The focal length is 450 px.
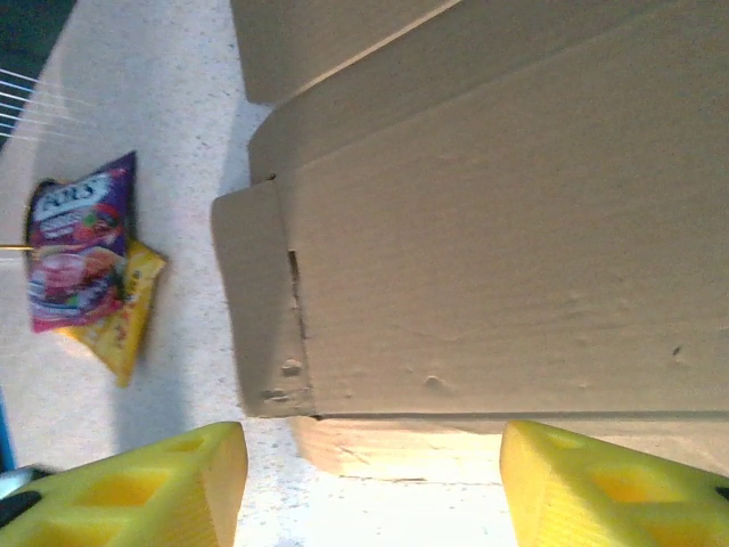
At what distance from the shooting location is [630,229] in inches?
7.21

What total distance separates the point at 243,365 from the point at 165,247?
163mm

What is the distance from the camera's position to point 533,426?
8.4 centimetres

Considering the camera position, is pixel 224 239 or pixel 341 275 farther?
pixel 224 239

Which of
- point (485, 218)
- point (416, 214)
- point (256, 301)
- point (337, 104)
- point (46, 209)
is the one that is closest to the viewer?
point (485, 218)

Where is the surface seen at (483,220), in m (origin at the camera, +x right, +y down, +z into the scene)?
(0.058, -0.028, 0.219)

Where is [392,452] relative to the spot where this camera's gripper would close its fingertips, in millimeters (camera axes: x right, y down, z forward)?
(15, 73, 182)

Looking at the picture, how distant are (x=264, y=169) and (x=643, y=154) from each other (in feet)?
0.740

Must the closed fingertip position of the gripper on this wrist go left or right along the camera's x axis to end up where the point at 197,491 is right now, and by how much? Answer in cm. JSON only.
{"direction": "left", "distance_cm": 2.8}

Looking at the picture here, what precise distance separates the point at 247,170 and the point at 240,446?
28.7 cm

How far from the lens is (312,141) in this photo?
0.280 metres

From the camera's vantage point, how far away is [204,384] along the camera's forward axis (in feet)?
1.279

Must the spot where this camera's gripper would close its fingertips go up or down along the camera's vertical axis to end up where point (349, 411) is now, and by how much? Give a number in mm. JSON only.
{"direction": "down", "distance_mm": 48}

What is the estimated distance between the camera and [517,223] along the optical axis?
20.9 centimetres

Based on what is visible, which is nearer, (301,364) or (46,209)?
(301,364)

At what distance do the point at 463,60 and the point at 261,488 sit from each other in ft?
1.099

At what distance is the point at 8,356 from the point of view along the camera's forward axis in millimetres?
652

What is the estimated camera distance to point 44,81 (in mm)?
535

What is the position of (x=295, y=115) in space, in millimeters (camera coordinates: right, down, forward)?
(-46, -106, 292)

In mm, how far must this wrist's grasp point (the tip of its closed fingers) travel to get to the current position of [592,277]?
143

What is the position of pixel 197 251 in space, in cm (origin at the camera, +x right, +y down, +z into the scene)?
(-14.6, -2.3, 38.5)

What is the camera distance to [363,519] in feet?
0.982

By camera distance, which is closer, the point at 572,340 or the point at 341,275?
the point at 572,340

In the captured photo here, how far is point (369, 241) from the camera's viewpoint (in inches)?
10.16

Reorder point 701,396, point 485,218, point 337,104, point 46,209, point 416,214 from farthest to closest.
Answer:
point 46,209
point 337,104
point 416,214
point 485,218
point 701,396

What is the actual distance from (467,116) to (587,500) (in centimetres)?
19.6

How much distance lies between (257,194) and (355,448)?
18.2cm
